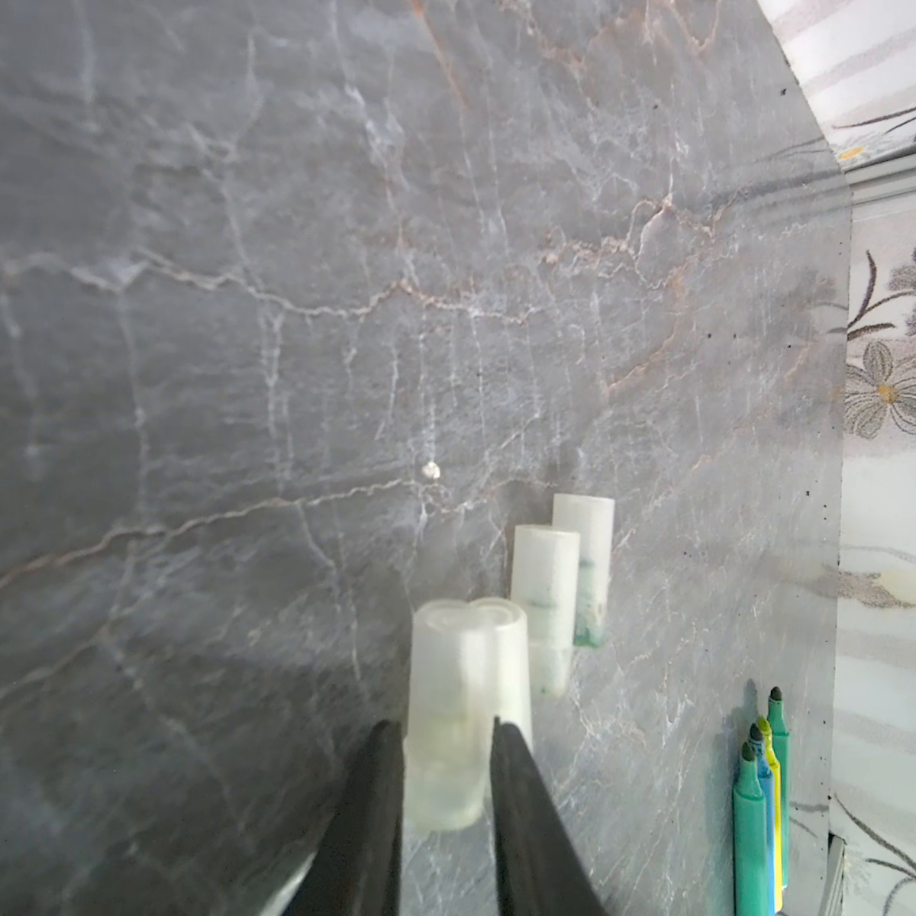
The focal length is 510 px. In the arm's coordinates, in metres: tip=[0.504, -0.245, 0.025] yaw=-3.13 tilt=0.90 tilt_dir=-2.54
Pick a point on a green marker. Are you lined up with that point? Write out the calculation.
Green marker: at (753, 885)
Where the gripper would land, going straight down: (422, 738)
Gap right in the image ~ 0.247 m
Gap up in the image ~ -0.173 m
Image right, in the arm's axes = (cos(yaw), sin(yaw)) = (cos(-3.13), sin(-3.13)) = (-1.000, -0.012)
Image up, in the arm's axes = (-sin(yaw), cos(yaw)) = (0.012, -1.000)
Move = gap right * image right + gap up * image up = 0.247 * (-1.000, -0.012) + (-0.173) * (0.012, -1.000) = (-0.249, 0.170) m
Target = tip + move = (0.504, -0.245) + (-0.249, 0.170) = (0.255, -0.075) m
Length of the move = sqrt((-0.249)**2 + 0.170**2) = 0.301 m
Lined up (within 0.02 m)? 0.301 >= 0.02, so no
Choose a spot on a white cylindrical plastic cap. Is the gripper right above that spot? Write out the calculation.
White cylindrical plastic cap: at (544, 548)
Where the gripper would land, going straight down: (422, 738)
Gap right in the image ~ 0.034 m
Gap up in the image ~ 0.031 m
Image right, in the arm's axes = (cos(yaw), sin(yaw)) = (cos(-3.13), sin(-3.13)) = (-1.000, -0.012)
Image up, in the arm's axes = (-sin(yaw), cos(yaw)) = (0.012, -1.000)
Move = gap right * image right + gap up * image up = 0.034 * (-1.000, -0.012) + 0.031 * (0.012, -1.000) = (-0.034, -0.031) m
Target = tip + move = (0.504, -0.245) + (-0.034, -0.031) = (0.470, -0.276) m
Length of the move = sqrt((-0.034)**2 + (-0.031)**2) = 0.046 m
Lined up (within 0.02 m)? 0.046 >= 0.02, so no
